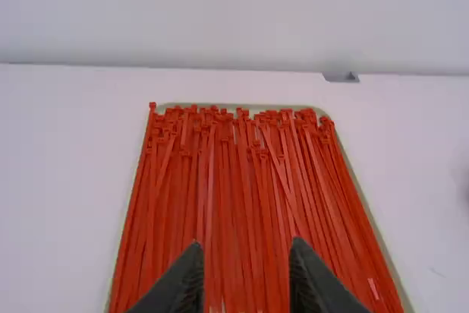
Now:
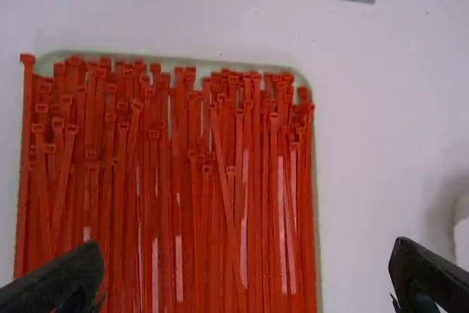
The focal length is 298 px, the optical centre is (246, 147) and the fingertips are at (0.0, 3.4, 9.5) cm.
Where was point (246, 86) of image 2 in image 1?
[283, 115]
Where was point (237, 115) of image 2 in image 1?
[280, 129]
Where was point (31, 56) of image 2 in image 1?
[155, 103]
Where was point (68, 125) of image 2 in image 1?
[172, 132]
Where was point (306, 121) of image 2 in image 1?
[330, 130]
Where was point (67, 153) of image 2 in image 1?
[170, 145]
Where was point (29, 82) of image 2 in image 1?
[151, 115]
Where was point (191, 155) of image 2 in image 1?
[252, 147]
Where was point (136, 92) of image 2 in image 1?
[213, 120]
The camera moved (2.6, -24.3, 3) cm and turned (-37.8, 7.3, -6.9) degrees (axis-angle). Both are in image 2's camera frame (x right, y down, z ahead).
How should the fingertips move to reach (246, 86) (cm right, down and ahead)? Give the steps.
Match in image 1: (283, 115)
Lens distortion: small
Corrected for the turn = (283, 115) rotated by (37.8, -7.3, 6.9) degrees = (270, -133)
Shift in y = -133 - 86 = -219 px
Pixels from centre = -133 - 147 = -280 px
Depth = (focal length * move down - pixels from centre * move ahead) / shift = (298 * (-24.3) - (-280) * 3) / (-219) = (-7241.4 - (-840)) / (-219) = -6401.4 / (-219) = 29.2 cm
Right of the camera = (x - centre x) * depth / focal length = (246 - 246) * 29.2 / 298 = 0.0 cm
Down from the camera = (y - centre y) * depth / focal length = (86 - 147) * 29.2 / 298 = -6.0 cm
Offset = (right, down, depth) - fingertips = (0.0, -6.0, 29.2) - (0.0, 3.4, 9.5) = (0.0, -9.4, 19.7) cm
Is that point where the fingertips would close? no
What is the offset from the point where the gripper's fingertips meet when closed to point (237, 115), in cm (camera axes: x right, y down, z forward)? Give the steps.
Match in image 1: (280, 129)
Lens distortion: small
Corrected for the turn = (280, 129) rotated by (37.8, -7.3, 6.9) degrees = (262, -109)
Shift in y = -109 - 115 = -224 px
Pixels from centre = -109 - 147 = -256 px
Depth = (focal length * move down - pixels from centre * move ahead) / shift = (298 * (-24.3) - (-256) * 3) / (-224) = (-7241.4 - (-768)) / (-224) = -6473.4 / (-224) = 28.9 cm
Right of the camera = (x - centre x) * depth / focal length = (237 - 246) * 28.9 / 298 = -0.9 cm
Down from the camera = (y - centre y) * depth / focal length = (115 - 147) * 28.9 / 298 = -3.1 cm
Offset = (right, down, depth) - fingertips = (-0.9, -3.1, 28.9) - (0.0, 3.4, 9.5) = (-0.9, -6.5, 19.4) cm
Is that point where the fingertips would close? no
